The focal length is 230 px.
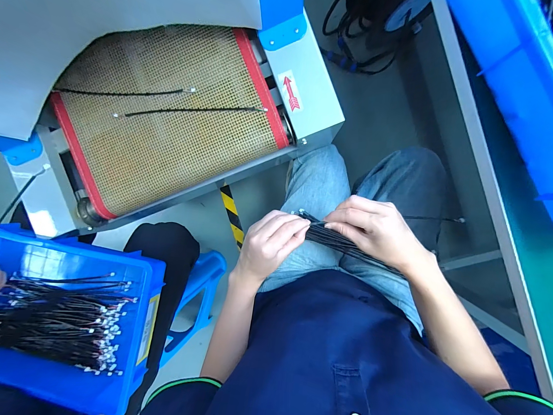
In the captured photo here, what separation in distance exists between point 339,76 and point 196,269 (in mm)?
960

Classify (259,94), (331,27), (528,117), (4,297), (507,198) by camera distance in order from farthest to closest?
1. (331,27)
2. (4,297)
3. (259,94)
4. (507,198)
5. (528,117)

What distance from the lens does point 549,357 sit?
0.873 ft

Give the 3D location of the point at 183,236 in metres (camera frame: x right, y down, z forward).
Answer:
(-0.236, 0.074, 0.592)

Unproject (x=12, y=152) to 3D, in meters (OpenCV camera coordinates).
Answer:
(-0.498, -0.103, 0.443)

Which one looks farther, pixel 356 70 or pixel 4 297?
pixel 356 70

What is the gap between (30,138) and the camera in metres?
0.429

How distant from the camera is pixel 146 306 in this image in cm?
42.1

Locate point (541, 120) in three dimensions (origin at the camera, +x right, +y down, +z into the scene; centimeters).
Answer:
(24.5, -8.1, 21.6)

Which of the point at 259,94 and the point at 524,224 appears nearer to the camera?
the point at 524,224

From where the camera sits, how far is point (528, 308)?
0.271 m

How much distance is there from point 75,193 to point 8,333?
0.334 m

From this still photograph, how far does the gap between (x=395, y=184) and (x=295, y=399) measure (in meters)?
0.395

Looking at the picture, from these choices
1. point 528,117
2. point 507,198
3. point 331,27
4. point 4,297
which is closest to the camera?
point 528,117

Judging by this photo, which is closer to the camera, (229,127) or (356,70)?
(229,127)

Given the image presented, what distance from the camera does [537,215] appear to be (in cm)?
26.1

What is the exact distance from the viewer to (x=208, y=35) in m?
0.417

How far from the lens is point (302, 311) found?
31.3cm

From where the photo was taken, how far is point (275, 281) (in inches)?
18.89

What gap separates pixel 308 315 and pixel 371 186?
1.036 feet

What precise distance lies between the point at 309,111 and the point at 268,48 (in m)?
0.126

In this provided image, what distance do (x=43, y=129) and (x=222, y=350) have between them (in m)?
0.523

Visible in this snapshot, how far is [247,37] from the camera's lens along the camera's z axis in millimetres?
410
